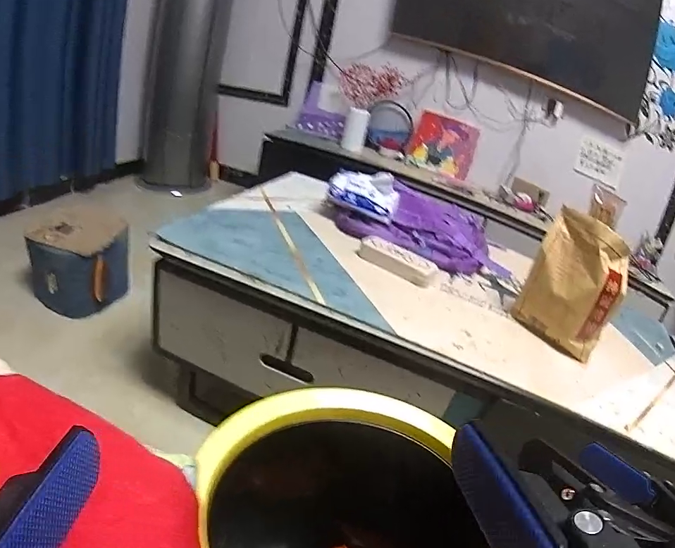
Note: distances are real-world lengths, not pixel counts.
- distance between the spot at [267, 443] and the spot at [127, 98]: 2.25 meters
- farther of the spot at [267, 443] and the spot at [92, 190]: the spot at [92, 190]
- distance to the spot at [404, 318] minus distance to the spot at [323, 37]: -1.30 meters
